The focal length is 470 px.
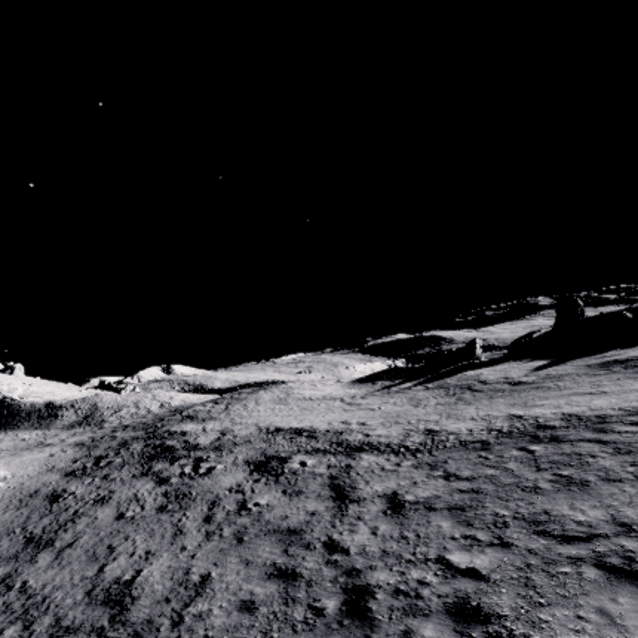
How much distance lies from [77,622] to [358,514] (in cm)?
629

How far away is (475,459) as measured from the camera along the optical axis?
14.1m

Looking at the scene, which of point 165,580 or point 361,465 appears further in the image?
point 361,465

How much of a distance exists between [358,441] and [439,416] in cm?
530

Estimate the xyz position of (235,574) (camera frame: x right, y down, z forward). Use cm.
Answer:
(-174, 553, 1019)

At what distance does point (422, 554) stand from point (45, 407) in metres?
53.7

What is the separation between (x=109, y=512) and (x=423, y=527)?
40.4ft

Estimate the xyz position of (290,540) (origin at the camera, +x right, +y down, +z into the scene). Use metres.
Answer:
(-0.63, 5.29, 11.13)

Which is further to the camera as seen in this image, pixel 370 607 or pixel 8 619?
pixel 8 619

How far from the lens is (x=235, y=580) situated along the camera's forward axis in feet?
32.5

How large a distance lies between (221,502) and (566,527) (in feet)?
36.0

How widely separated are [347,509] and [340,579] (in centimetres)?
365

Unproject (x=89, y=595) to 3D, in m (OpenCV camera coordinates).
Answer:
(-5.16, 6.39, 11.22)

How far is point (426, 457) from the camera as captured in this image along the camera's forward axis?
15652 mm

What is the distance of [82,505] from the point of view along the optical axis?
61.9 ft

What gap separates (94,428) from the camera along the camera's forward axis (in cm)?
4381

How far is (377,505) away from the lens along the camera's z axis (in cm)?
1211

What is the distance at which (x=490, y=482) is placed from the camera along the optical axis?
11641mm

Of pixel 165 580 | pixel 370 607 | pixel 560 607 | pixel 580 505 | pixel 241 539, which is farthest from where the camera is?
pixel 241 539

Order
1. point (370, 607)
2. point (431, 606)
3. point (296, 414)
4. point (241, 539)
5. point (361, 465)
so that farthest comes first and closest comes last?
1. point (296, 414)
2. point (361, 465)
3. point (241, 539)
4. point (370, 607)
5. point (431, 606)

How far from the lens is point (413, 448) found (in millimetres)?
17264

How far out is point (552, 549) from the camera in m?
7.59
